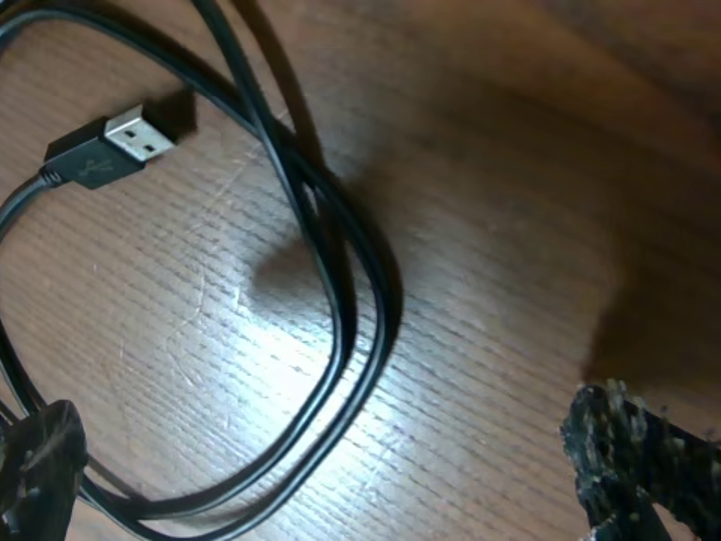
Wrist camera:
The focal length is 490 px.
To bring the tool in line with the plug @ (101,152), nudge it left.
The plug @ (101,152) is at a depth of 117 mm.
